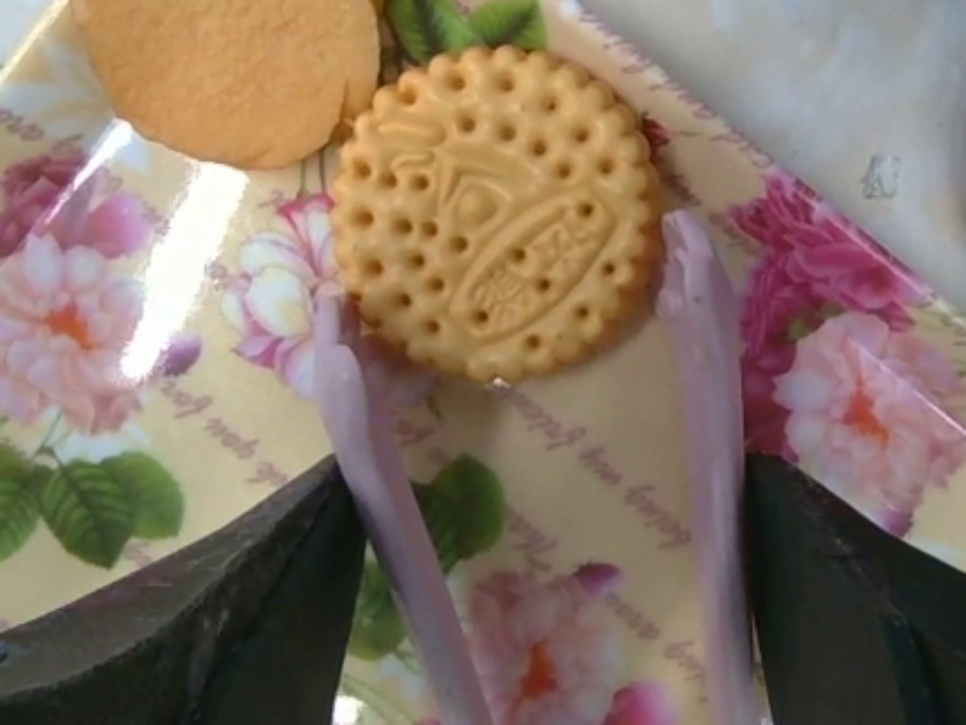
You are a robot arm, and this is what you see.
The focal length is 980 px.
[request] Is the direct distance between the flower-patterned tray located at (25, 414) and the gripper's fingertips over 7 cm? Yes or no?
[reply] yes
[request] On screen, relative to the round tan biscuit located at (495, 187), is the flower-patterned tray located at (25, 414) up or down?
[reply] down
[request] Consider the round tan biscuit located at (495, 187). Is the flower-patterned tray located at (25, 414) to its right or its left in the image?
[reply] left
